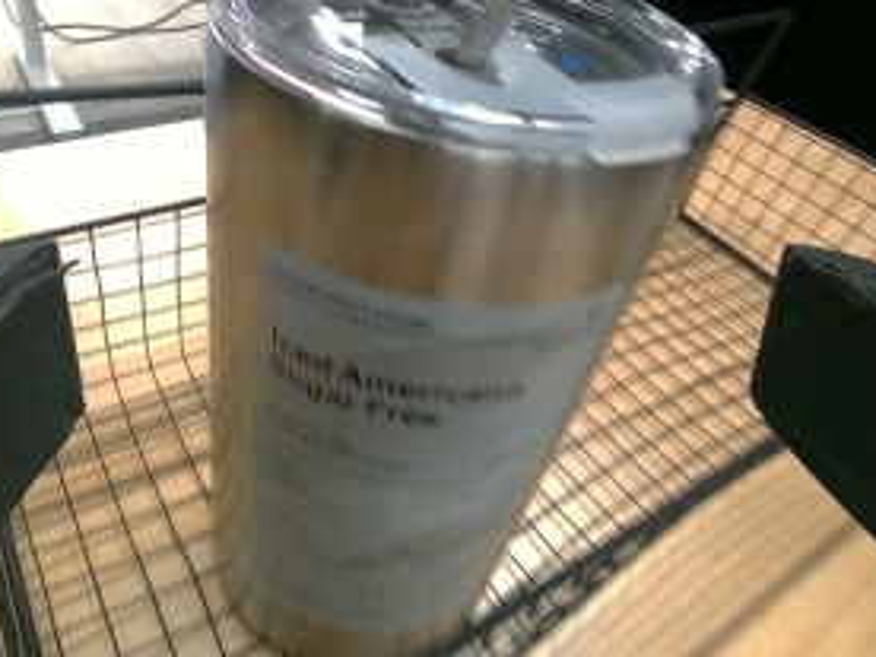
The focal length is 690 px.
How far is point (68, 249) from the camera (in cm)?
30.7
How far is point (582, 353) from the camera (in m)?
0.126
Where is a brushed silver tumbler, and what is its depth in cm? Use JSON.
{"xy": [442, 198], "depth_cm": 9.5}
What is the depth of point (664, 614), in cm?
21.4
